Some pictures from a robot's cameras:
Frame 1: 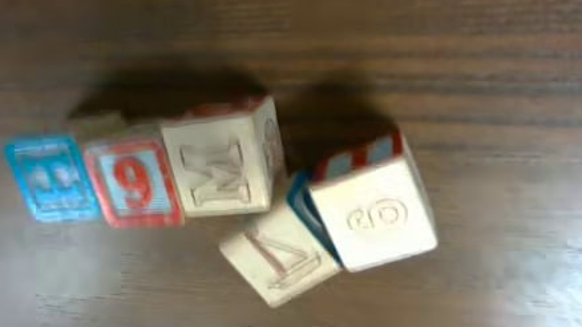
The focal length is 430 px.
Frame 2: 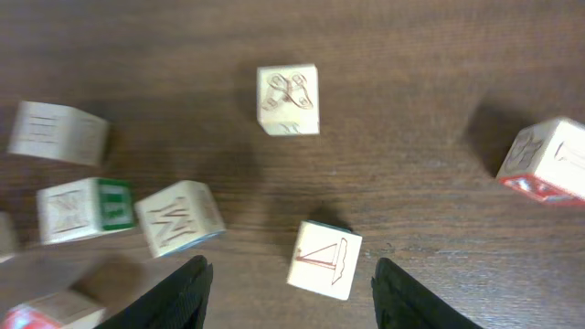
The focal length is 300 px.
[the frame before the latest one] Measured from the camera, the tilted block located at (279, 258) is 5.5 in away.
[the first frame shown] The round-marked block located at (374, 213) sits 5.0 in from the camera.
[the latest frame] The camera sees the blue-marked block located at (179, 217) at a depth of 5.9 in.
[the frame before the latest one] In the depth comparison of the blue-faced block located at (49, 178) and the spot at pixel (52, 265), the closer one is the blue-faced block located at (49, 178).
